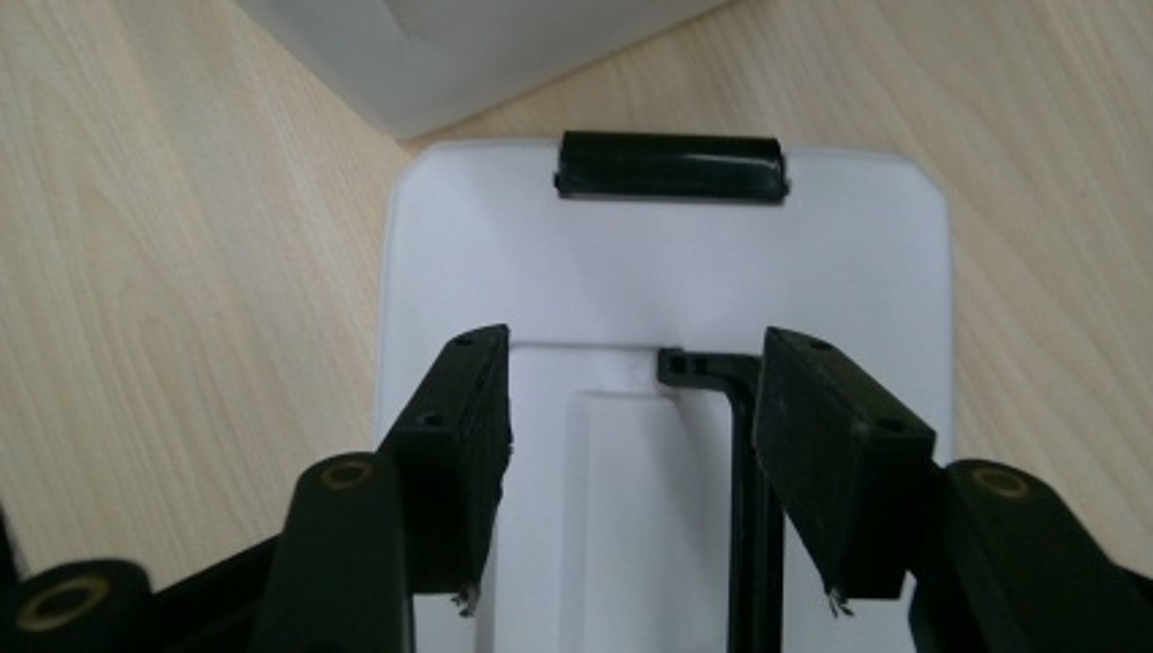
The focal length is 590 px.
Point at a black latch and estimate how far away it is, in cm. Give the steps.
Position in the image: (670, 167)
Edge pixels: (559, 163), (784, 172)
Size in the image = sqrt((784 - 559)**2 + (172 - 163)**2) = 225 px
Actual size ~ 6.8 cm
Depth = focal length * actual size / size in the image = 590 * 6.8 / 225 = 17.8 cm
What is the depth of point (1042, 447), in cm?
20.4
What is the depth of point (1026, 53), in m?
0.209
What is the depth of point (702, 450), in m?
0.179
